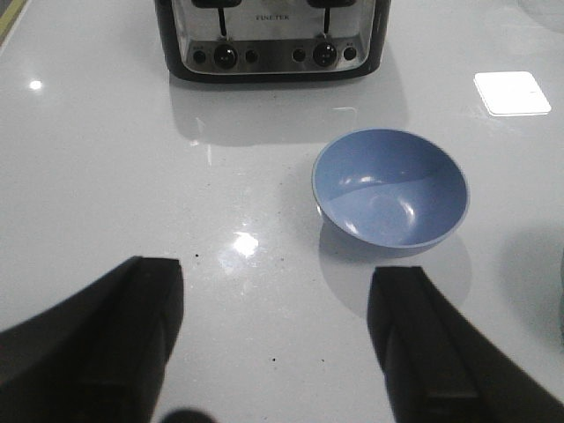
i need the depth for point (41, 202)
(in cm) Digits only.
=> 43.0
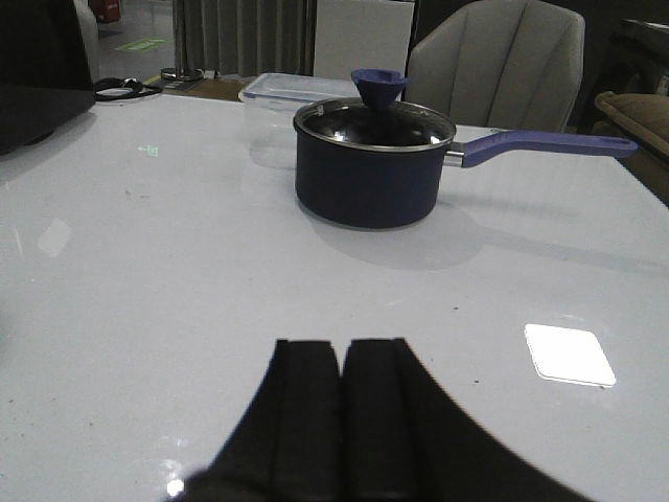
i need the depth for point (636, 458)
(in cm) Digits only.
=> 31.1
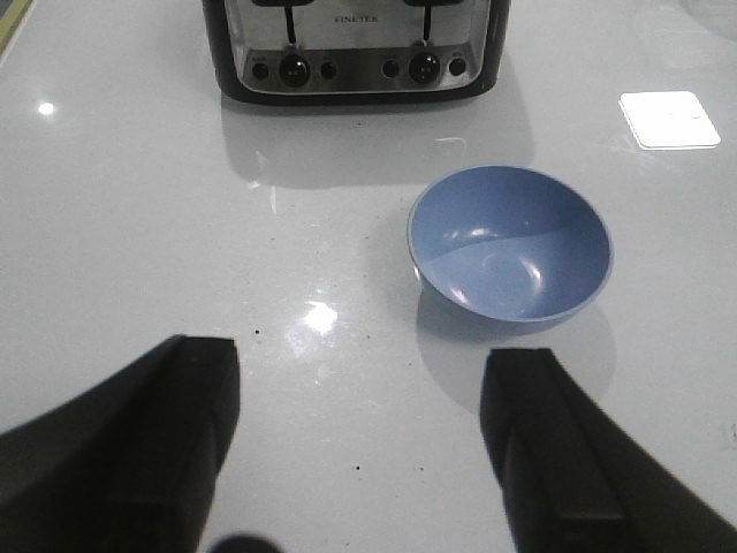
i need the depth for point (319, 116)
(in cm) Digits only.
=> 53.3
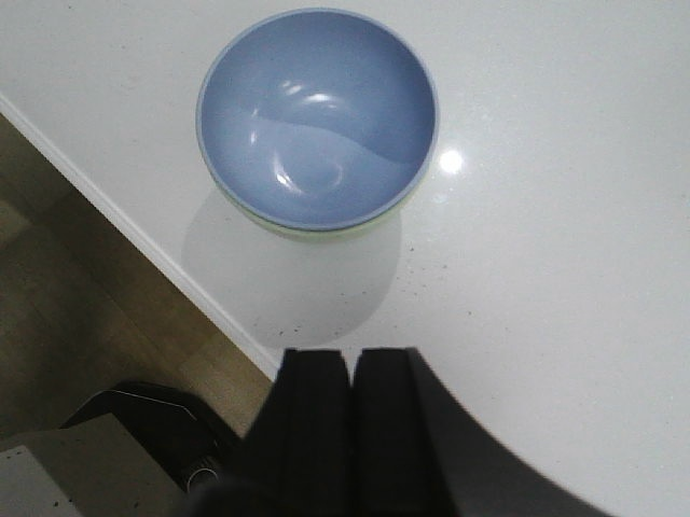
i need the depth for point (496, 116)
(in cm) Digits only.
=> 38.3
